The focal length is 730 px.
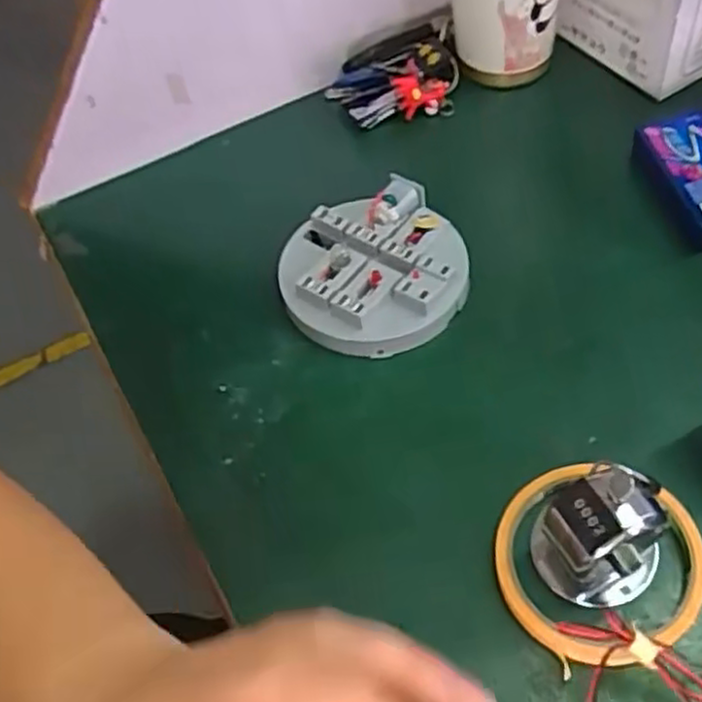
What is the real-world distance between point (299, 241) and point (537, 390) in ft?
0.540

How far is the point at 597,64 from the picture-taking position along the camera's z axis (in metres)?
0.512

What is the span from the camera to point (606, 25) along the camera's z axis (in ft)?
1.637

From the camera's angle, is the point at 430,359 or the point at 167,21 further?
the point at 167,21

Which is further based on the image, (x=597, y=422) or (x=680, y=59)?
(x=680, y=59)

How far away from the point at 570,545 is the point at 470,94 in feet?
1.144

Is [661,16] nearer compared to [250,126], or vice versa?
[661,16]

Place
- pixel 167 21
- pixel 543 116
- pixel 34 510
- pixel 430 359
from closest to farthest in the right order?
pixel 34 510 < pixel 430 359 < pixel 167 21 < pixel 543 116

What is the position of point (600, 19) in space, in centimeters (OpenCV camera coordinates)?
(16.9, -22.0, 50.1)

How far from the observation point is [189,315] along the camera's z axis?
444 millimetres

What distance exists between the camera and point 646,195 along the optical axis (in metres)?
0.422

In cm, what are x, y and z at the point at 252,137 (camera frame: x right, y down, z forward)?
(-6.4, -14.2, 52.3)

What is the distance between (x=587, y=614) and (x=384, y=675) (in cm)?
15.7

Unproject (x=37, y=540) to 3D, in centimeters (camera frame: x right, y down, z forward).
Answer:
(-13.6, 8.4, 32.8)

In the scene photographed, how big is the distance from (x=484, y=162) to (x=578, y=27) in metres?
0.121

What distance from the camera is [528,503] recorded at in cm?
32.3

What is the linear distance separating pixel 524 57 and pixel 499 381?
0.248m

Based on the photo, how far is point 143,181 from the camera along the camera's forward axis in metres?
0.518

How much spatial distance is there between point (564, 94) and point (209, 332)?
0.930 ft

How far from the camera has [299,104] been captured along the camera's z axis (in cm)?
52.9

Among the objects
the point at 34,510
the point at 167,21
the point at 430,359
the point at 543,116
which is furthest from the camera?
the point at 543,116

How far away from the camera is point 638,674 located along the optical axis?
0.276 meters

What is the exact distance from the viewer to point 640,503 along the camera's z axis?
0.275m
